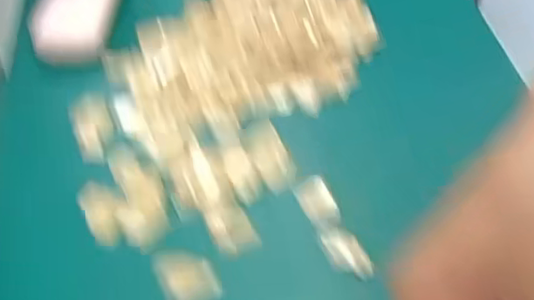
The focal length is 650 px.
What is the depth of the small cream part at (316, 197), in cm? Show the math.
Endpoints: (310, 176), (336, 223)
Actual span ~ 2.6 cm
Apparent span = sqrt((336 - 310)**2 + (223 - 176)**2) = 54 px
Distance = focal length * actual span / apparent span = 650 * 2.6 / 54 = 31.3 cm
